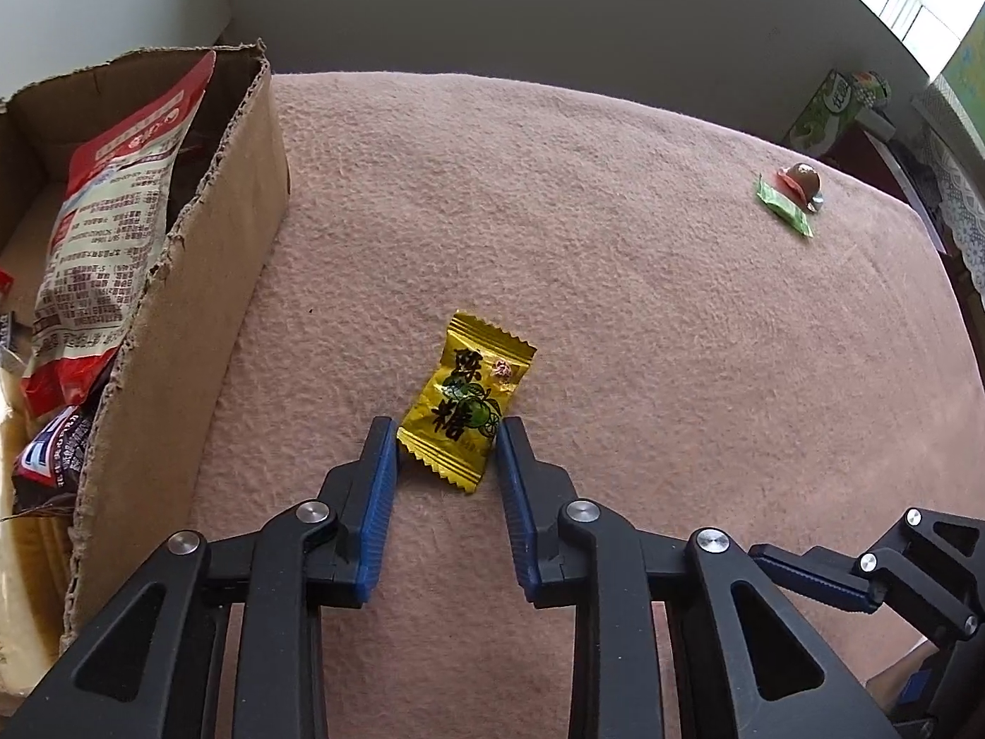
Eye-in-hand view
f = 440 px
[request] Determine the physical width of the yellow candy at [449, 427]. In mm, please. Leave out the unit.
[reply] 22
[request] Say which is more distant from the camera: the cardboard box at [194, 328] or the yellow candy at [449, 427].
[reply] yellow candy
